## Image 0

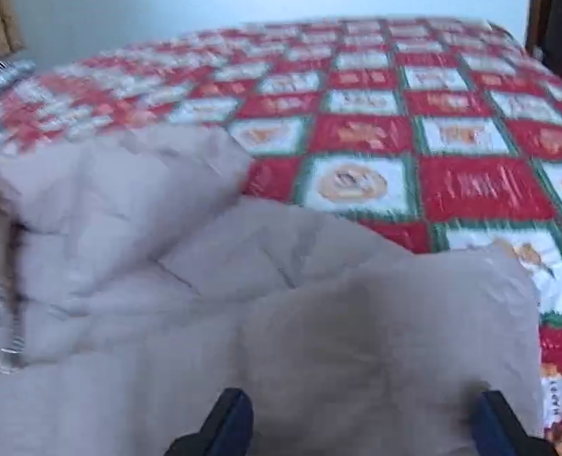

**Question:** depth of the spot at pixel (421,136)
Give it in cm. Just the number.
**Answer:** 36.7

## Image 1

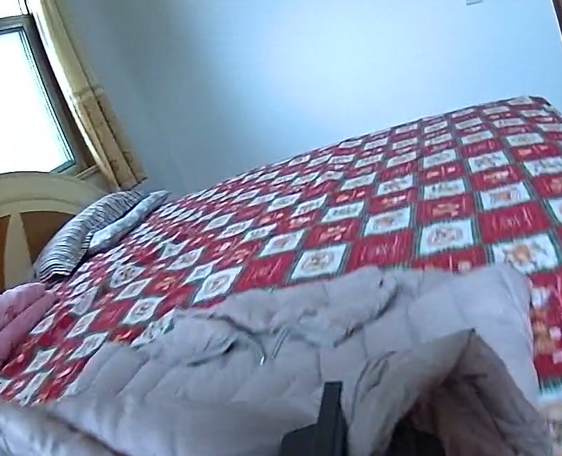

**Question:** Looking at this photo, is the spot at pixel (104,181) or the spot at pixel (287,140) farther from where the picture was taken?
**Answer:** spot at pixel (287,140)

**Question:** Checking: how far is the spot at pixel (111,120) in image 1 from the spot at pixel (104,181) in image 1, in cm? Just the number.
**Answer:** 31.9

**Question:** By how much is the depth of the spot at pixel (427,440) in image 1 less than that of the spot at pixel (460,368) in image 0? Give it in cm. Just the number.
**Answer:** 3.6

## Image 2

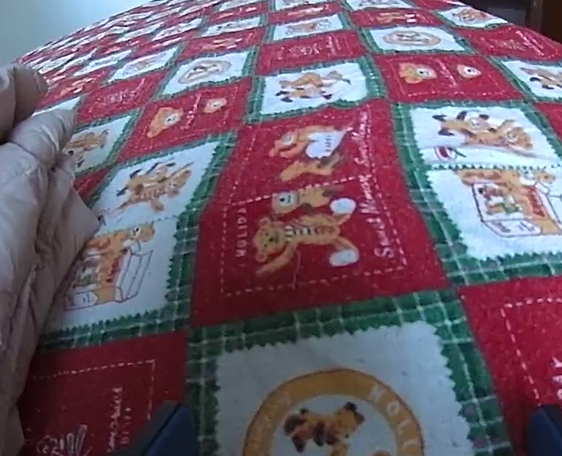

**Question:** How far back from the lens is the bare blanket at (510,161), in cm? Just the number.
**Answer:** 18.4

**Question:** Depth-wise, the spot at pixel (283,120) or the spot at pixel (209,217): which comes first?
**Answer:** spot at pixel (209,217)

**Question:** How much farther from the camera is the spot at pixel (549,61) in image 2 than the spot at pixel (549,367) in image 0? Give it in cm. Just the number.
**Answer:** 13.4

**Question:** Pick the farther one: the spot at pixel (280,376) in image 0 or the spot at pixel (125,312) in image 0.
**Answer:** spot at pixel (125,312) in image 0

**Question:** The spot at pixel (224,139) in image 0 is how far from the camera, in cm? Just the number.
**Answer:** 25.6

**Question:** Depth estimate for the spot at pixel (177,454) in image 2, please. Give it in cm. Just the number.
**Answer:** 9.4

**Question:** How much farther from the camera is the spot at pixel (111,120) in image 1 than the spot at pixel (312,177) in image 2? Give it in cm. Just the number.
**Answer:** 188.2

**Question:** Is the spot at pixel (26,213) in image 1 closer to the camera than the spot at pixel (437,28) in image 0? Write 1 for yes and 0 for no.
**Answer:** 0

